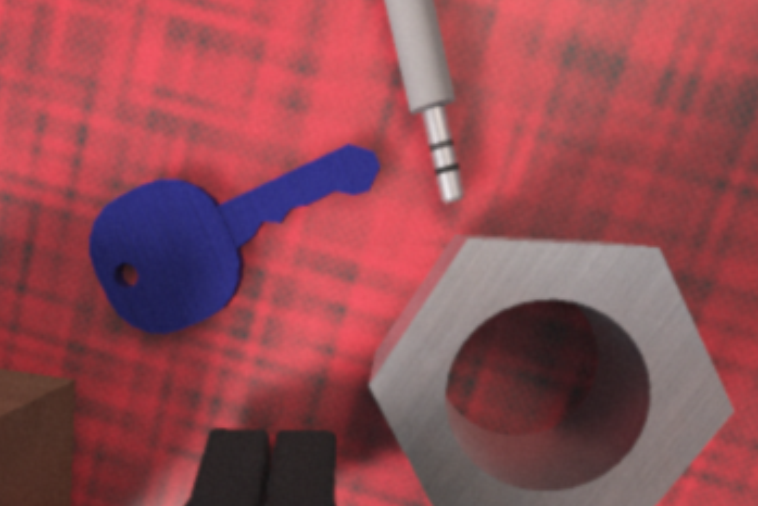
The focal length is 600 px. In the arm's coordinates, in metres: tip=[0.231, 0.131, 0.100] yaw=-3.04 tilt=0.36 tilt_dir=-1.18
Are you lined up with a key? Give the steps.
Key: at (203, 237)
Going straight down, the gripper lands at: (277, 446)
Gap right in the picture: about -0.010 m
Gap up in the picture: about 0.035 m
Picture right, in the arm's axes = (cos(yaw), sin(yaw)) = (cos(-3.04), sin(-3.04)) = (-0.995, -0.101)
Picture up, in the arm's axes = (-sin(yaw), cos(yaw)) = (0.101, -0.995)
Move = gap right * picture right + gap up * picture up = -0.010 * (-0.995, -0.101) + 0.035 * (0.101, -0.995) = (0.013, -0.034) m
Target = tip + move = (0.231, 0.131) + (0.013, -0.034) = (0.244, 0.097) m
Length of the move = sqrt(0.013^2 + (-0.034)^2) = 0.036 m
Lined up (within 0.02 m)? 0.036 >= 0.02, so no
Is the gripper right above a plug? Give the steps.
Plug: at (418, 44)
Going straight down, the gripper lands at: (277, 446)
Gap right in the picture: about 0.022 m
Gap up in the picture: about 0.063 m
Picture right, in the arm's axes = (cos(yaw), sin(yaw)) = (cos(-3.04), sin(-3.04)) = (-0.995, -0.101)
Picture up, in the arm's axes = (-sin(yaw), cos(yaw)) = (0.101, -0.995)
Move = gap right * picture right + gap up * picture up = 0.022 * (-0.995, -0.101) + 0.063 * (0.101, -0.995) = (-0.016, -0.065) m
Target = tip + move = (0.231, 0.131) + (-0.016, -0.065) = (0.215, 0.066) m
Length of the move = sqrt((-0.016)^2 + (-0.065)^2) = 0.067 m
Lined up (within 0.02 m)? 0.067 >= 0.02, so no
